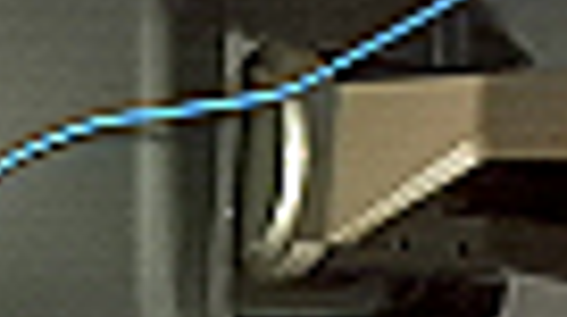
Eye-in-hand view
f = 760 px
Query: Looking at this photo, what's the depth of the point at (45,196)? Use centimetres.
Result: Its depth is about 38.0 centimeters.
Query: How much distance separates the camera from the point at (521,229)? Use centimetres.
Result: That's 28.3 centimeters.
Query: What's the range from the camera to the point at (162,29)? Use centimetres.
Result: Depth: 41.8 centimeters.
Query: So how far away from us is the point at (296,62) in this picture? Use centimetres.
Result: Roughly 38.0 centimeters.
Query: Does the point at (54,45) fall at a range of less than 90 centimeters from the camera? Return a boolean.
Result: true
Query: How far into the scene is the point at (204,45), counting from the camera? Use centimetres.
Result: The point at (204,45) sits about 42.3 centimeters away.
